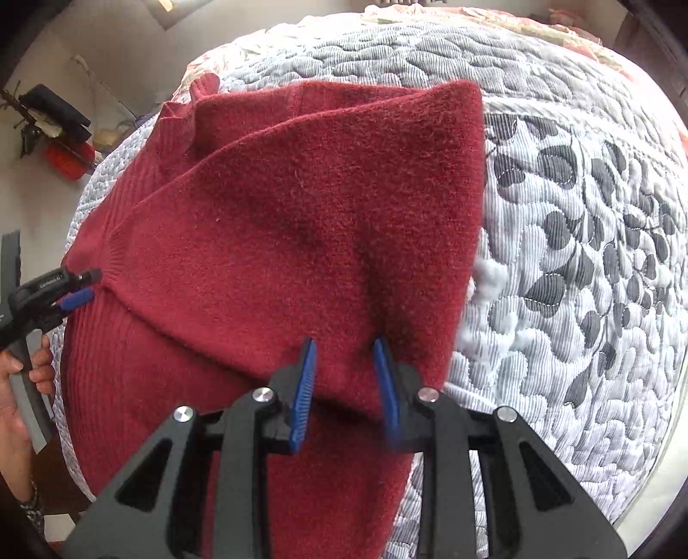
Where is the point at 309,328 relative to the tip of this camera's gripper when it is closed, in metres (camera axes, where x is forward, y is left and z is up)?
(0.005, 0.020, 0.013)

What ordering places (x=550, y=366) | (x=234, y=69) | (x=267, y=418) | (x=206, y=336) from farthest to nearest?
(x=234, y=69) → (x=206, y=336) → (x=550, y=366) → (x=267, y=418)

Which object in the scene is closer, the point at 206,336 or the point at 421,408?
the point at 421,408

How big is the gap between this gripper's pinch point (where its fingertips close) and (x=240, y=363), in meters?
0.063

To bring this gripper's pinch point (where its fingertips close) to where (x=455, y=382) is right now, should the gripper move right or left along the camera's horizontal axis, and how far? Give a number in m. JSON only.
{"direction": "right", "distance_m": 0.057}

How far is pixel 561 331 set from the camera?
0.344 ft

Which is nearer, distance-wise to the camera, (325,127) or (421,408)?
(421,408)

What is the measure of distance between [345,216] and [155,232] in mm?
185

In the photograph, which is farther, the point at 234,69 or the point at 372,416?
the point at 234,69

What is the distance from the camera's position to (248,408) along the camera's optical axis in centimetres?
7.2

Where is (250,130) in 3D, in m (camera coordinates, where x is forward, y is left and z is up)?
(0.152, 0.066, 0.106)

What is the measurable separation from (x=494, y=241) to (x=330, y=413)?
121mm

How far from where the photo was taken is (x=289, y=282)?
0.466ft

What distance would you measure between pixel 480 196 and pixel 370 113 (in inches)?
2.81

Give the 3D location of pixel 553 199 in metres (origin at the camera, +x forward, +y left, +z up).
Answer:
(0.102, -0.110, 0.044)

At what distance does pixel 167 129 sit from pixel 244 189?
0.570 feet

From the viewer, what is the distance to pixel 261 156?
0.142m

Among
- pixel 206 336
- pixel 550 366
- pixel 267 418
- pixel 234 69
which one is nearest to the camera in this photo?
pixel 267 418

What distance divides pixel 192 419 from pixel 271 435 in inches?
1.02

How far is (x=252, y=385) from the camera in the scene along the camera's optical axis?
139mm

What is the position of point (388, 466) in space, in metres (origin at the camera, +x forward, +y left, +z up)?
(0.111, -0.022, -0.095)

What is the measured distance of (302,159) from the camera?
13.4 cm

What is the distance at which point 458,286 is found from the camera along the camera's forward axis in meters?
0.108

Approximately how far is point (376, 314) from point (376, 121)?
98 millimetres

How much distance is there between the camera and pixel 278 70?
171 millimetres

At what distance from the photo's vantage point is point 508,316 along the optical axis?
0.379 ft

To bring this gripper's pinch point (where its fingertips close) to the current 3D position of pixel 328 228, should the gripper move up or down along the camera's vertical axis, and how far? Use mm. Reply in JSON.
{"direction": "up", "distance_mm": 64}
